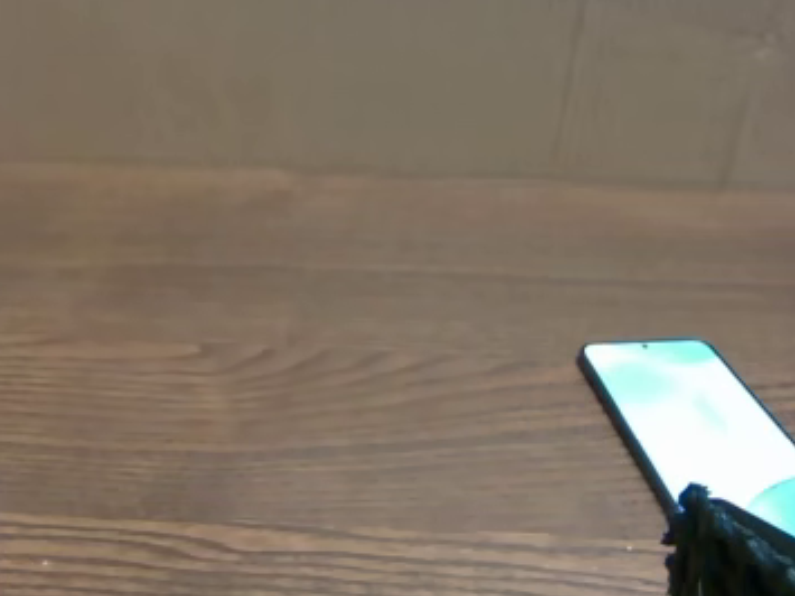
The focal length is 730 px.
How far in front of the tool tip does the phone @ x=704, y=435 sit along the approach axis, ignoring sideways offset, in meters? 0.201 m
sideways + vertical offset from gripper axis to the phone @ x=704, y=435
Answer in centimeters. 17.3 cm right and 14.7 cm down
